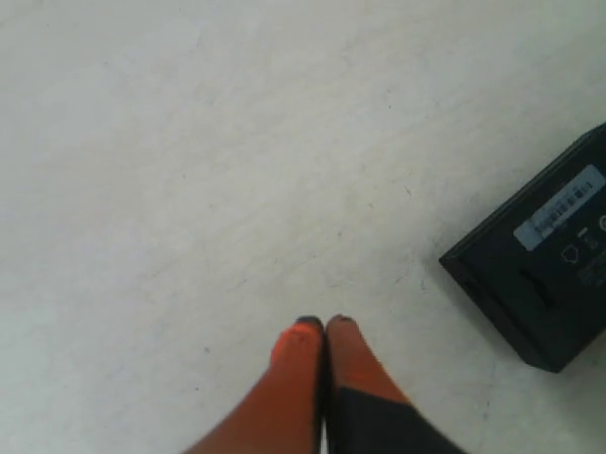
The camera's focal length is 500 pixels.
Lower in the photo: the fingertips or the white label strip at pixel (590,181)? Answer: The fingertips are lower in the photo.
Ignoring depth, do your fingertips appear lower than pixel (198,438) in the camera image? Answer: No.
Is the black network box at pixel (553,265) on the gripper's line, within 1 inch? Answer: no
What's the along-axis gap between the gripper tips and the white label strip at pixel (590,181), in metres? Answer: Approx. 0.067 metres.
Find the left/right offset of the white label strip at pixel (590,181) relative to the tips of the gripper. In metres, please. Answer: Close to 0.091 metres right.
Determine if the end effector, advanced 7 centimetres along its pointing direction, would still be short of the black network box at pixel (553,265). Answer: no
